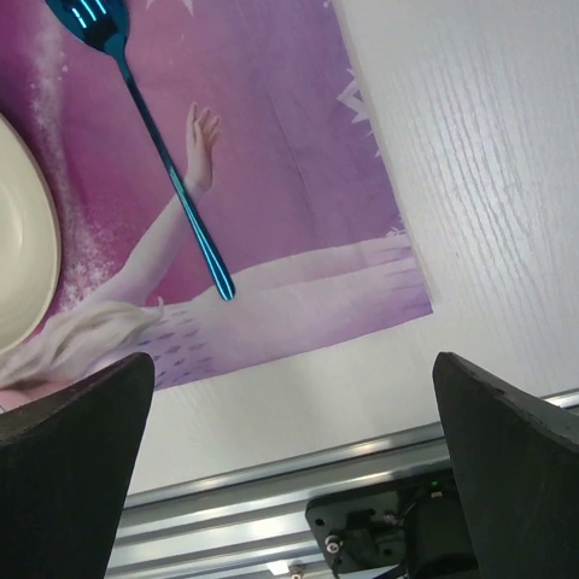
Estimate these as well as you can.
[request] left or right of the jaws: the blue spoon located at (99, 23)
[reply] left
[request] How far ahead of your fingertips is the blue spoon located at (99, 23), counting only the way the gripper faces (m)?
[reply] 0.184 metres
